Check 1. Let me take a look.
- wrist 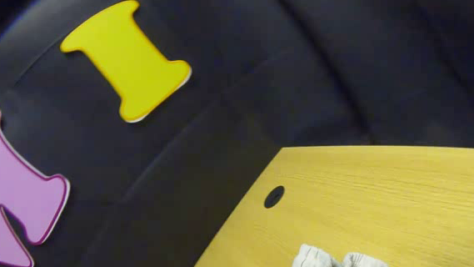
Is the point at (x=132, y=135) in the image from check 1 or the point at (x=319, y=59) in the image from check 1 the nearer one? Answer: The point at (x=132, y=135) in the image from check 1.
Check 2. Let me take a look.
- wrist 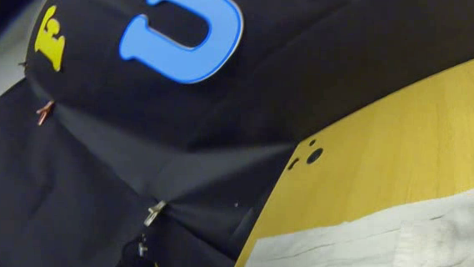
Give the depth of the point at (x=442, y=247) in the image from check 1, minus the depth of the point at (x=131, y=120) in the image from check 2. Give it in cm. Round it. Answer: -60 centimeters.
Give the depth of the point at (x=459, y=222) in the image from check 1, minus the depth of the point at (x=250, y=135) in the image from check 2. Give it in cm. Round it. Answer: -58 centimeters.
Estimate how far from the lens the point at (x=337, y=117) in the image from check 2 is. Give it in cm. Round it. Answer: About 66 centimeters.
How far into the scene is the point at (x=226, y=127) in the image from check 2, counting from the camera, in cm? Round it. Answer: About 74 centimeters.
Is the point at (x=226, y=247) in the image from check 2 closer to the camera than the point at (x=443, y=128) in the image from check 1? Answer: No.
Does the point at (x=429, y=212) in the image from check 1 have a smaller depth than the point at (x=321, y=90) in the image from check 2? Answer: Yes.
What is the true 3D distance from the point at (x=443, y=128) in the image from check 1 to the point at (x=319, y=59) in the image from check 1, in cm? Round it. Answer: About 36 centimeters.
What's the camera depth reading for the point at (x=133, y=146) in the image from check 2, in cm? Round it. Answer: About 81 centimeters.
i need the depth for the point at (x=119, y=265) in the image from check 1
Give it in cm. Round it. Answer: About 49 centimeters.
